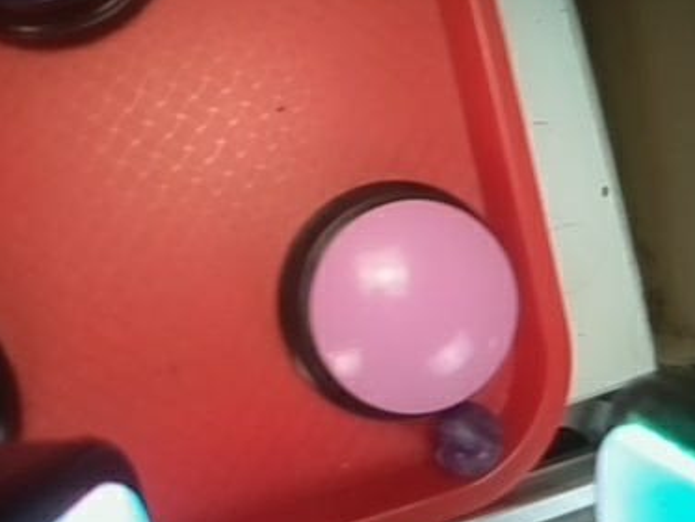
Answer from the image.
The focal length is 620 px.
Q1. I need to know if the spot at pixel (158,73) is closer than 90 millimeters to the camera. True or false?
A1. False.

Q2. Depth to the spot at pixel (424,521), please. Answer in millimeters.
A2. 223

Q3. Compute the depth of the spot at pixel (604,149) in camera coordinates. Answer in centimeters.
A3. 25.2

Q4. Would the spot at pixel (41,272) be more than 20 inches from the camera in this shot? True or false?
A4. False.

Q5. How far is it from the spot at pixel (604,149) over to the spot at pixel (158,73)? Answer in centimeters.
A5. 18.0

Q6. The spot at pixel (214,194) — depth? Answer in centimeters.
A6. 22.3

